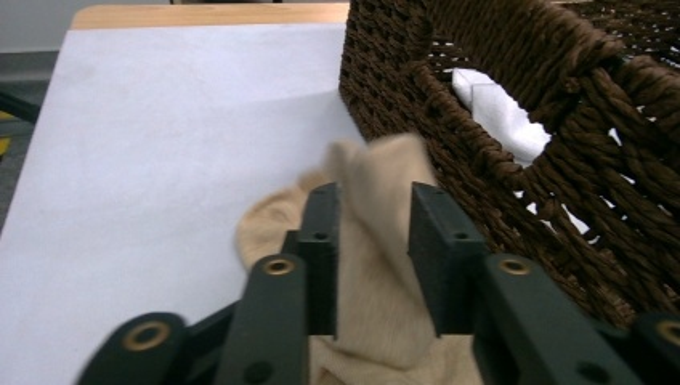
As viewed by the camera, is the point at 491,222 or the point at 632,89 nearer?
the point at 632,89

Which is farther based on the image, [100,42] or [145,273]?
[100,42]

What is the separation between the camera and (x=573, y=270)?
0.378ft

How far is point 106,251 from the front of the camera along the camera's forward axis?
16.7 cm

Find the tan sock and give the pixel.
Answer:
(377, 265)

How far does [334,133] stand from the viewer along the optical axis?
24.3 cm

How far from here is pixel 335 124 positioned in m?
0.249

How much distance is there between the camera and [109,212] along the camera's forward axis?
0.181 m

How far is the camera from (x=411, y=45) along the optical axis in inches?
6.83

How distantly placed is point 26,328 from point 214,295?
0.241 ft

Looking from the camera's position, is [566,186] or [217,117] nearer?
[566,186]

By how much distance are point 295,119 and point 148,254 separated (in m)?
0.129

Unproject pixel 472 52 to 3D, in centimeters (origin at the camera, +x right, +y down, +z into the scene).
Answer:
(5.1, -5.4, 13.3)

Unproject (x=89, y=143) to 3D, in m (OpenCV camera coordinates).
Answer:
(-0.153, -0.030, 0.211)

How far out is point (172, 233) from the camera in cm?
17.8

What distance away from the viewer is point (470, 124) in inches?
5.75

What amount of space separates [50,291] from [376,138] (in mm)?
184

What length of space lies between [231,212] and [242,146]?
53 millimetres
